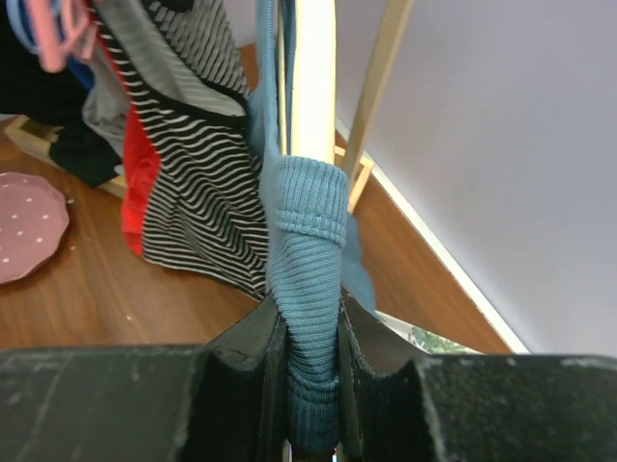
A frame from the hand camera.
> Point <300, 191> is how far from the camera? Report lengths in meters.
I'd say 0.095m.
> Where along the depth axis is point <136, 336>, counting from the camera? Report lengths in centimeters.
54.0cm.
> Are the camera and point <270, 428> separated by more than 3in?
no
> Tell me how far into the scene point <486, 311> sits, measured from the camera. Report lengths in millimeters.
It's 626mm away.
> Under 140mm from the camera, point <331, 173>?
yes
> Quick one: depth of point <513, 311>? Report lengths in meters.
0.614m from the camera.
